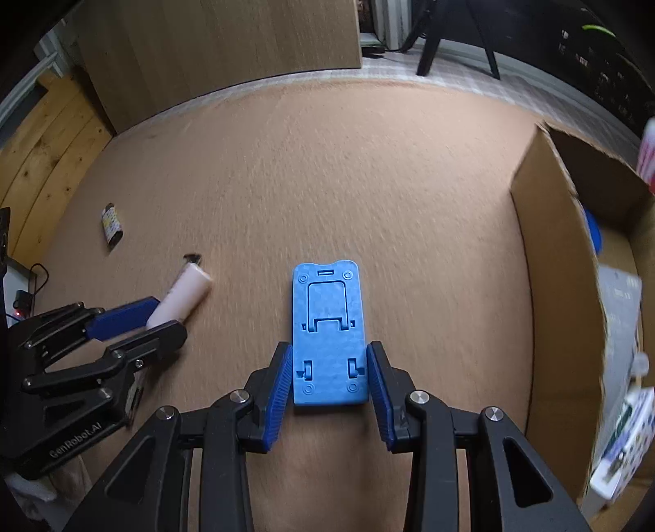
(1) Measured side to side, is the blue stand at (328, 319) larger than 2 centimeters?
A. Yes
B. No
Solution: A
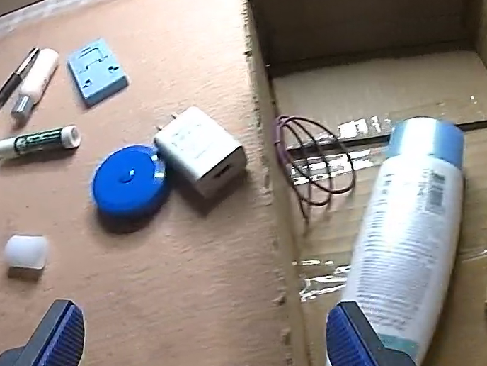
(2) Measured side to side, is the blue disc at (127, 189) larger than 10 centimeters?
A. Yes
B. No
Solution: B
